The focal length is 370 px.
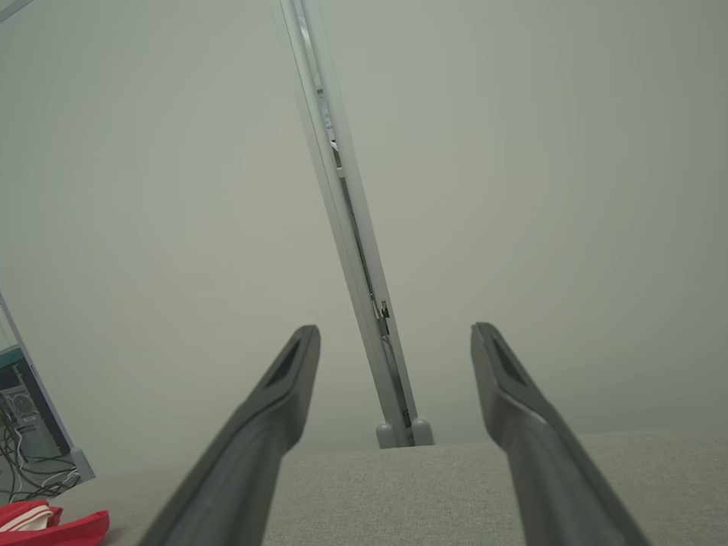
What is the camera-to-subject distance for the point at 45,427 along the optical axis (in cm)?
151.2

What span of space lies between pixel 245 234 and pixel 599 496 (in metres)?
0.745

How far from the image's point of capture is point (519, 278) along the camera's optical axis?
618 millimetres

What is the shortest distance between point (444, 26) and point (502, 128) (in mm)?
182

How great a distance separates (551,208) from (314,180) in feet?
1.337

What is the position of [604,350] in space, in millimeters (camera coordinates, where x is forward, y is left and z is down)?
(602, -405, 132)

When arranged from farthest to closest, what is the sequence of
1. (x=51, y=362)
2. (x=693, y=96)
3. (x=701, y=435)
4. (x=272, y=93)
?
(x=51, y=362) → (x=272, y=93) → (x=693, y=96) → (x=701, y=435)

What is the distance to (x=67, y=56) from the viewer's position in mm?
761

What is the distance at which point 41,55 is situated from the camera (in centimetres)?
77.6

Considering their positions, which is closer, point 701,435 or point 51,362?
point 701,435

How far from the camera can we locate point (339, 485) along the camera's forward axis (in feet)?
1.394

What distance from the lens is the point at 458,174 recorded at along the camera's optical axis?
24.00 inches

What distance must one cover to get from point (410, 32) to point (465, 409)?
2.186 feet

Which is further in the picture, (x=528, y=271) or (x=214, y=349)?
(x=214, y=349)

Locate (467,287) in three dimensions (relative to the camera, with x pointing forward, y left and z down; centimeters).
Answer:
(64.8, -18.2, 2.6)

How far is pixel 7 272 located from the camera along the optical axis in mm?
952

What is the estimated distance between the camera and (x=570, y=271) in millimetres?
590

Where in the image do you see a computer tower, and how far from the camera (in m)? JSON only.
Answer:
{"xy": [20, 406], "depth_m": 1.468}
